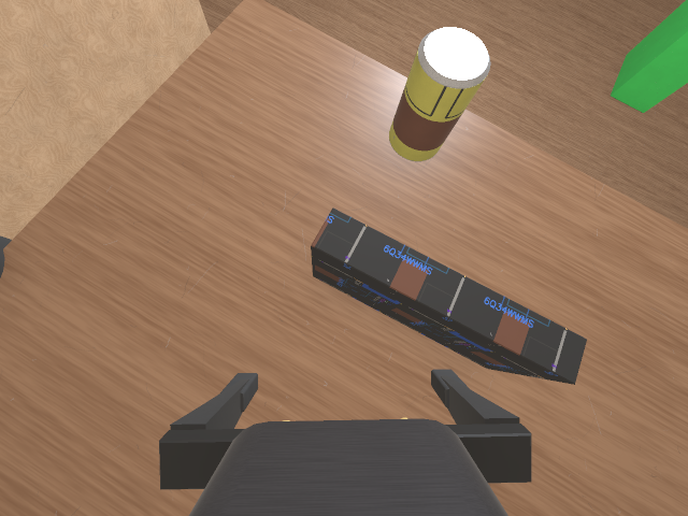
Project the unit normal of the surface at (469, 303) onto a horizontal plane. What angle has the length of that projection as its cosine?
About 90°.

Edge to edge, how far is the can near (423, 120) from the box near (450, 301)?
About 14.6 cm.

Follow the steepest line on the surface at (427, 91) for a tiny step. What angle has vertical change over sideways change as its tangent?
About 90°.

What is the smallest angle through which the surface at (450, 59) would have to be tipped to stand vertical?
About 90°.

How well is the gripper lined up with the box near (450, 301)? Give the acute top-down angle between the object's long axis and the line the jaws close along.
About 28°.

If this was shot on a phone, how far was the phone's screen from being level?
About 15°.

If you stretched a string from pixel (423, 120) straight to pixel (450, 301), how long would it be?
About 19.1 cm.

